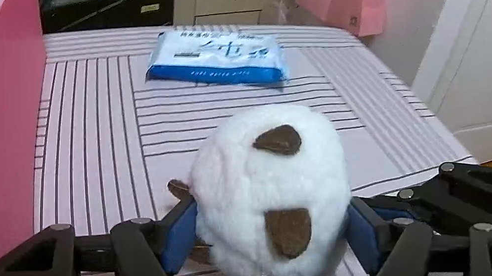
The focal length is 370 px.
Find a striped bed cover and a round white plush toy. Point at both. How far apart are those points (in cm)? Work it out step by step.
Striped bed cover: pixel (116, 132), depth ≈ 25.2 cm
Round white plush toy: pixel (268, 179), depth ≈ 14.1 cm
Gap across the image ≈ 11.0 cm
Depth gap = 25.2 - 14.1 = 11.1 cm
Straight-line distance = sqrt(gap across the image^2 + depth gap^2) = sqrt(11.0^2 + 11.1^2) = 15.6 cm
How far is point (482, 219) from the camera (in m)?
0.133
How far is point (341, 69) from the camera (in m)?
0.385
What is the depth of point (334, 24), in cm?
96.9
